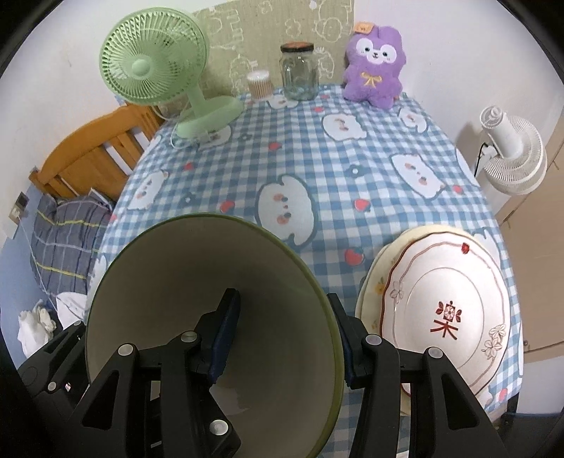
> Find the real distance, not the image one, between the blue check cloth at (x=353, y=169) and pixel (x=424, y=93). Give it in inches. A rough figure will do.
19
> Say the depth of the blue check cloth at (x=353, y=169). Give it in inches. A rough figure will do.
12
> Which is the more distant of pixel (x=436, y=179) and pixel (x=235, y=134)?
pixel (x=235, y=134)
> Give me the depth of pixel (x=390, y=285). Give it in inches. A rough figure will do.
7
